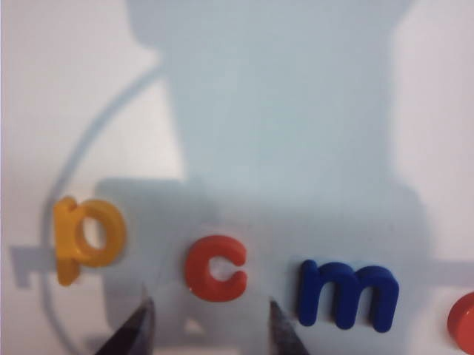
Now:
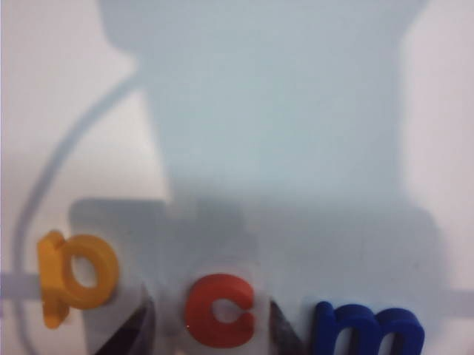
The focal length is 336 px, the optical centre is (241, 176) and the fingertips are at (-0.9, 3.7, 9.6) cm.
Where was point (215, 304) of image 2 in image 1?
[212, 262]
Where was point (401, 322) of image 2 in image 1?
[377, 278]
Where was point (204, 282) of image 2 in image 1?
[202, 243]
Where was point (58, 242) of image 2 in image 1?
[72, 206]
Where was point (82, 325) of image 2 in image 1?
[91, 281]
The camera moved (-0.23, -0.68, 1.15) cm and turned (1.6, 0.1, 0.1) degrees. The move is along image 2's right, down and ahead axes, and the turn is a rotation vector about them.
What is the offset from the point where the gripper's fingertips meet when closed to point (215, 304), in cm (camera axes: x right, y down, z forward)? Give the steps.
Match in image 1: (212, 262)
Lens distortion: small
With the camera's turn undone = (212, 262) rotated by (-1.6, -0.1, -0.1) degrees = (211, 272)
Shift in y = 272 - 304 = -32 px
Pixels from centre = 272 - 176 = 96 px
Depth = (focal length · move down - pixels from centre · move ahead) / shift = (336 · (-0.68) - 96 · 1.15) / (-32) = (-228.48 - 110.4) / (-32) = -338.88 / (-32) = 10.6 cm
Right of the camera = (x - centre x) · depth / focal length = (215 - 241) · 10.6 / 336 = -0.8 cm
Down from the camera = (y - centre y) · depth / focal length = (304 - 176) · 10.6 / 336 = 4.0 cm
From the fingertips = (right, down, depth) - fingertips = (-0.8, 4.0, 10.6) - (-0.9, 3.7, 9.6) = (0.1, 0.3, 1.0) cm
Between the fingers? maybe
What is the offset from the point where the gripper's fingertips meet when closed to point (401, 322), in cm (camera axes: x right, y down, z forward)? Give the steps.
Match in image 1: (377, 278)
Lens distortion: small
With the camera's turn undone = (377, 278) rotated by (-1.6, -0.1, -0.1) degrees = (378, 288)
Shift in y = 288 - 322 = -34 px
Pixels from centre = 288 - 176 = 112 px
Depth = (focal length · move down - pixels from centre · move ahead) / shift = (336 · (-0.68) - 112 · 1.15) / (-34) = (-228.48 - 128.8) / (-34) = -357.28 / (-34) = 10.5 cm
Right of the camera = (x - centre x) · depth / focal length = (401 - 241) · 10.5 / 336 = 5.0 cm
Down from the camera = (y - centre y) · depth / focal length = (322 - 176) · 10.5 / 336 = 4.6 cm
From the fingertips = (right, down, depth) - fingertips = (5.0, 4.6, 10.5) - (-0.9, 3.7, 9.6) = (5.9, 0.9, 0.9) cm
Between the fingers? no
